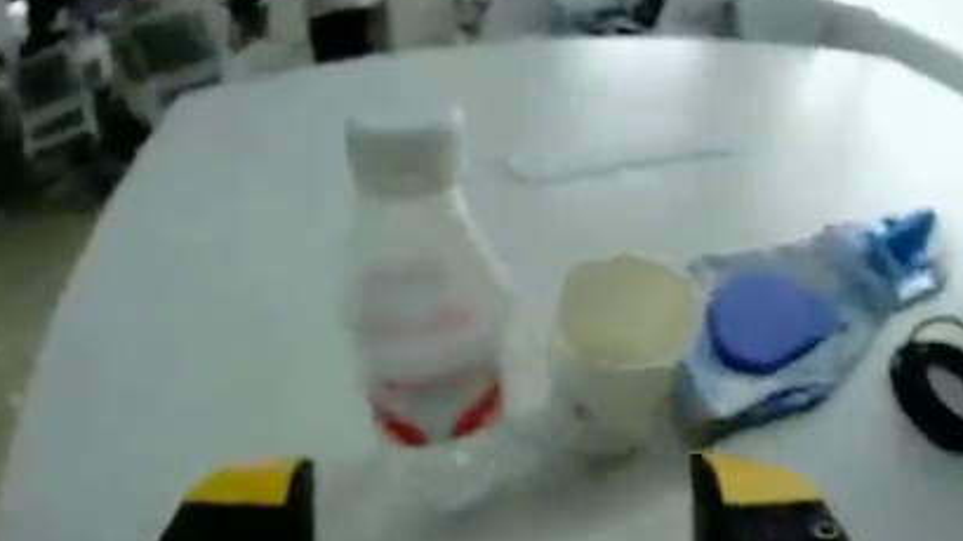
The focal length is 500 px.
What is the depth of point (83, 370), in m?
0.256
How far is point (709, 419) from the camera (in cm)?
22.9
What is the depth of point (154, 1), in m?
1.581
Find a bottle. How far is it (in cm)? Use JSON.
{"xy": [424, 290], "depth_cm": 14.4}
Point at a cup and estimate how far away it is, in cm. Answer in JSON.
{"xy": [629, 311], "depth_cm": 22.0}
